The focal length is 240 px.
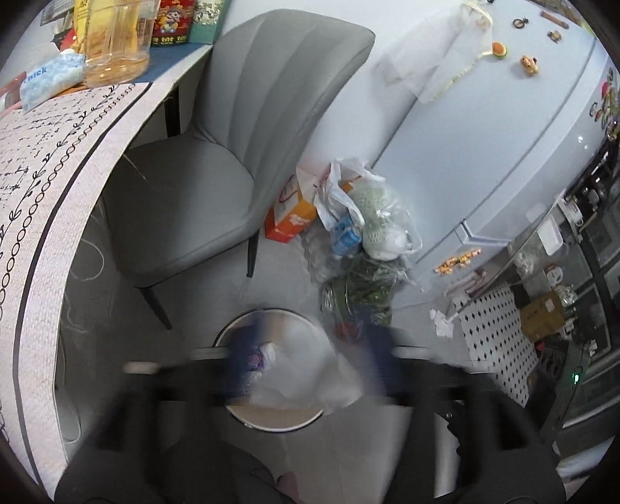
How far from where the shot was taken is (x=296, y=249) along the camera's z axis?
42.77 inches

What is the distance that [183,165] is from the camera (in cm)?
54.5

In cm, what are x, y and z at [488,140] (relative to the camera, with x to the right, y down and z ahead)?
(51.0, -30.9, 48.7)

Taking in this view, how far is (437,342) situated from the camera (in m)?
1.083

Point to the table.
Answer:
(50, 186)

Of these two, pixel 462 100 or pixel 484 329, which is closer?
pixel 462 100

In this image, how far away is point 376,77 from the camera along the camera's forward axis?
664mm

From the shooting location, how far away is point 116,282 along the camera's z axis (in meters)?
0.694

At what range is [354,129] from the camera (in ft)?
2.805

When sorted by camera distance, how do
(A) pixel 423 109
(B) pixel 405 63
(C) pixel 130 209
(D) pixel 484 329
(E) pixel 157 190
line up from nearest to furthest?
(C) pixel 130 209 → (E) pixel 157 190 → (B) pixel 405 63 → (A) pixel 423 109 → (D) pixel 484 329

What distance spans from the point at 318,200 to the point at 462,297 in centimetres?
116.1

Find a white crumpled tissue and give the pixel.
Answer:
[310, 382]

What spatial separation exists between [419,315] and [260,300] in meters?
0.821

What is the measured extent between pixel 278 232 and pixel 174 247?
604mm

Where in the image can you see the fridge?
(504, 135)

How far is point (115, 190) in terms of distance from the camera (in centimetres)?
43.0

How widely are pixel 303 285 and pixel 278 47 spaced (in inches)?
34.23

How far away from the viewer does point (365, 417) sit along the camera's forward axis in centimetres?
76.7

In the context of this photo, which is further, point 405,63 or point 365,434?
point 365,434

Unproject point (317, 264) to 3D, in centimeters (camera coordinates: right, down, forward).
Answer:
(3.1, 6.5, 97.9)
